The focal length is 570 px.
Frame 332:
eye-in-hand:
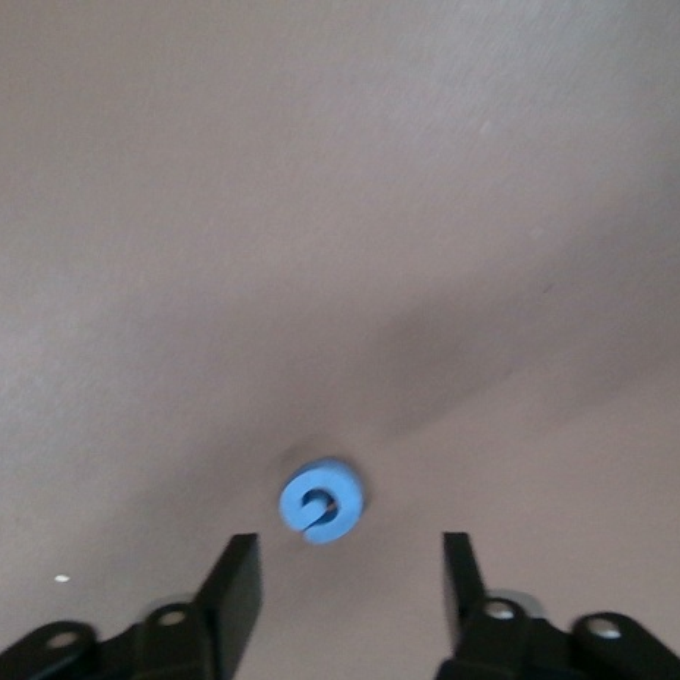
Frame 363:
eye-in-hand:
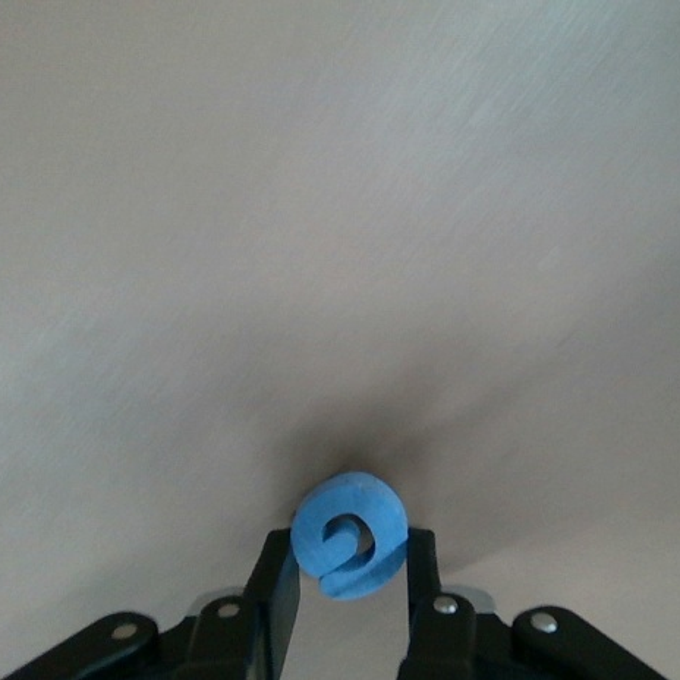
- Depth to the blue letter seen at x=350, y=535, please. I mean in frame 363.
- 14.6 cm
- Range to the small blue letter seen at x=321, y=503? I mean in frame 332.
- 22.5 cm
